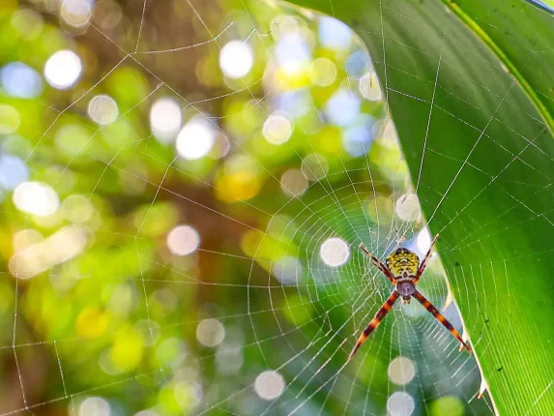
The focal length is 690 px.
Question: Find the real distance, not the image one, between the spider seen at <404, 289> and pixel <213, 360>. Use millimeters. Use a full sentence.
Answer: Between the spider seen at <404, 289> and pixel <213, 360>, the distance is 88 millimeters.

Question: Need depth of the spider from the camera. Use millimeters. Use a full sentence.
Answer: The depth of the spider is 243 millimeters.

Question: camera to pixel <217, 312> distance pls
Use millimeters. Use a full sentence.
Answer: Relative to the camera, pixel <217, 312> sits at a depth of 278 millimeters.

Question: I want to know how far pixel <182, 98> is from the camera. Use millimeters. Use a full sentence.
Answer: Pixel <182, 98> has a depth from the camera of 258 millimeters.

